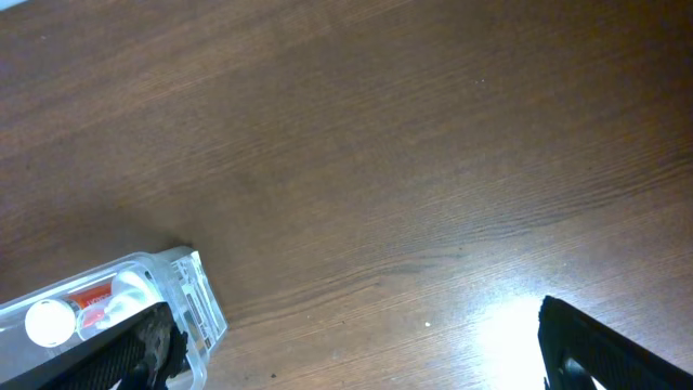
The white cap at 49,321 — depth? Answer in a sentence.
The distance between the camera and the white cap at 49,321 comes out to 9.8 inches.

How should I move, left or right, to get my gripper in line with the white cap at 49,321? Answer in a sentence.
Horizontally, the white cap at 49,321 is offset from the gripper to the left.

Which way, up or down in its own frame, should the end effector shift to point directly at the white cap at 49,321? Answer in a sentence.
In gripper coordinates, pointing straight at the white cap at 49,321 requires the gripper to move down.

